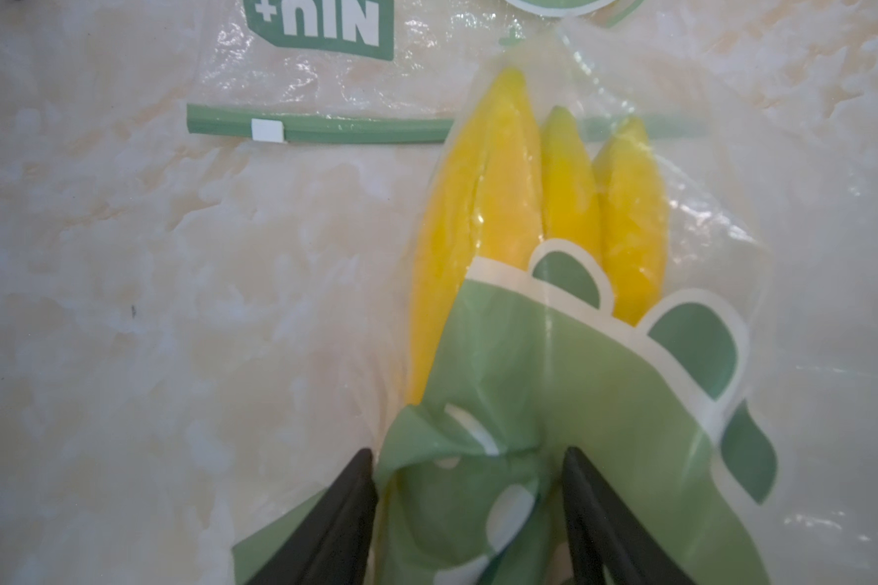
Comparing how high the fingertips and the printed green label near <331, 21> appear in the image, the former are lower.
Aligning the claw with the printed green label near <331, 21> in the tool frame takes 2.5 inches left and 4.7 inches up.
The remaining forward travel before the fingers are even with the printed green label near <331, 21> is 4.9 inches.
